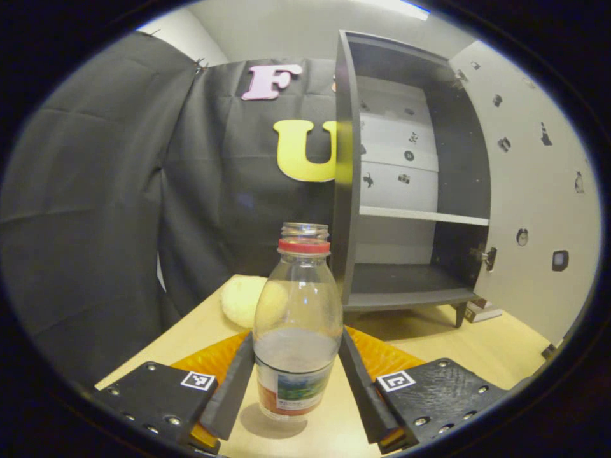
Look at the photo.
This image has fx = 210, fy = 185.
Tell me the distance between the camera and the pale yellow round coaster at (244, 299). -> 47.4 cm.
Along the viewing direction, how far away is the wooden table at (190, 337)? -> 39.5 cm.
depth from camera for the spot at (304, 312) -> 10.9 cm.
